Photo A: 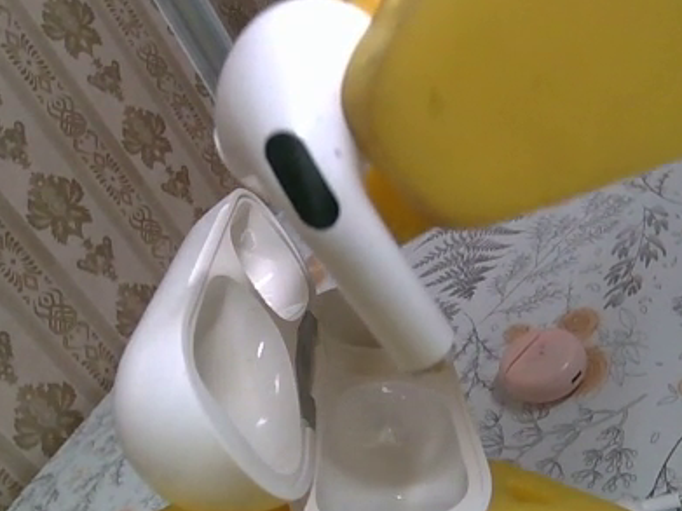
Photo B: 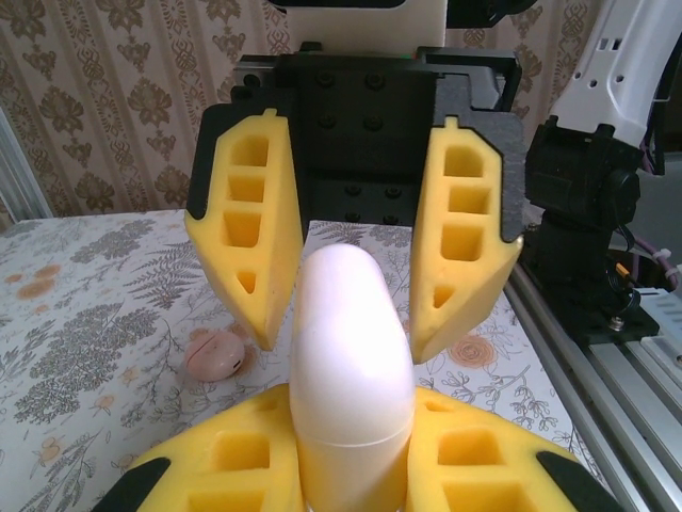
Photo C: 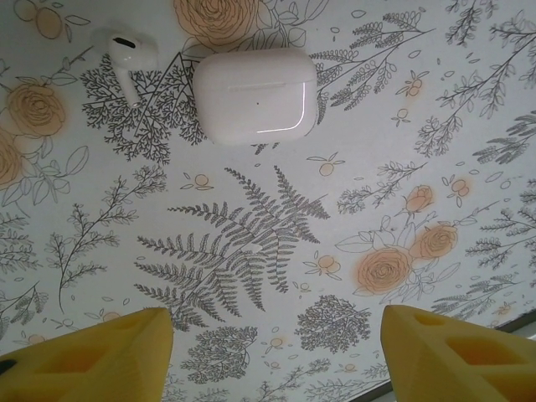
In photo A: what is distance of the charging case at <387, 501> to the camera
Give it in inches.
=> It's roughly 2.6 inches from the lens.
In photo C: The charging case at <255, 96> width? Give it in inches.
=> Probably around 2.3 inches.
